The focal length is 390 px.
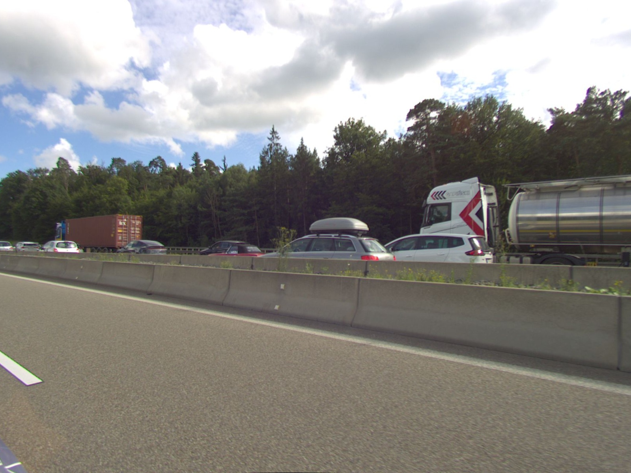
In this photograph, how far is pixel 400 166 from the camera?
56.6 meters

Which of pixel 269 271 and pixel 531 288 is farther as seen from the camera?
pixel 269 271

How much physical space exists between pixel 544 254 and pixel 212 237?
69.3 m

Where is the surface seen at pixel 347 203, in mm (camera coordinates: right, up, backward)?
(4386, 4472, -54923)

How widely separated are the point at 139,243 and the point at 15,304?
2808 cm

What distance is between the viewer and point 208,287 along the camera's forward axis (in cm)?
941

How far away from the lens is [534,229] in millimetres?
14379

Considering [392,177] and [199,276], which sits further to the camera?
[392,177]

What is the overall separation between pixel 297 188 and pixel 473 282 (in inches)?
2377

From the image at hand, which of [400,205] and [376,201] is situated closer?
[376,201]

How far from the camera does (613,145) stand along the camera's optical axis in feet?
121

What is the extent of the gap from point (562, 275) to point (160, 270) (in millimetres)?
9392

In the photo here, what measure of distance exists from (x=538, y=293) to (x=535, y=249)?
36.3 feet

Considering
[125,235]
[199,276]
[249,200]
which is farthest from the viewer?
[249,200]

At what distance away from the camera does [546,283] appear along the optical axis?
6233 millimetres

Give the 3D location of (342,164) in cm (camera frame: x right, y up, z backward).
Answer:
(374, 976, -5528)

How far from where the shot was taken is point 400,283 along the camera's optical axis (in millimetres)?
6368

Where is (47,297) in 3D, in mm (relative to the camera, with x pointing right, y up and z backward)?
(-7410, -1644, -10460)

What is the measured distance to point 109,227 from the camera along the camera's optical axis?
35.1 m

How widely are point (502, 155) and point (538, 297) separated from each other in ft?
157

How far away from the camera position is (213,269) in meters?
10.8

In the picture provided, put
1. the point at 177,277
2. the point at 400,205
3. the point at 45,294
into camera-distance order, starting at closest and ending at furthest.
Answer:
the point at 177,277
the point at 45,294
the point at 400,205

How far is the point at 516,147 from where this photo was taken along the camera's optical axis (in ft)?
167
